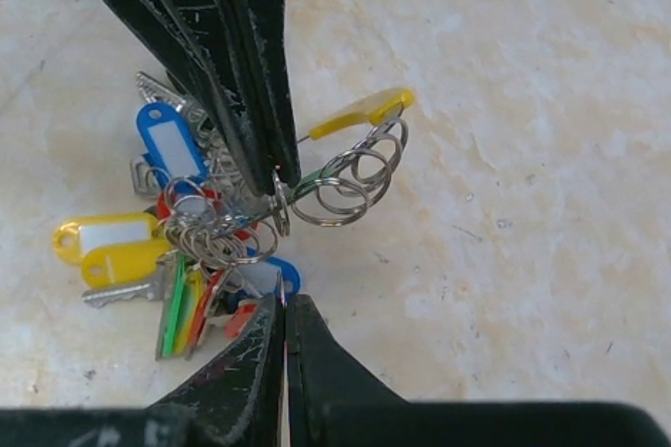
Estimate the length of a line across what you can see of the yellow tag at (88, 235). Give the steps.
Real span ≈ 4.3 cm
Endpoints: (55, 247), (150, 215)
Apparent span = √((150 − 55)² + (247 − 215)²) = 100 px
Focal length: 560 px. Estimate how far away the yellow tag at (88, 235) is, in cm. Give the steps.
Distance from the camera = focal length × real span / apparent span = 560 × 4.3 / 100 = 24.1 cm
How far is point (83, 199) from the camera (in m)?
0.258
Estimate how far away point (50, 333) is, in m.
0.237
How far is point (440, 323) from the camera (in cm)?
28.9
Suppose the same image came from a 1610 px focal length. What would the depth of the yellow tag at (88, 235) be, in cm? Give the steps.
Distance from the camera = focal length × real span / apparent span = 1610 × 4.3 / 100 = 69.2 cm
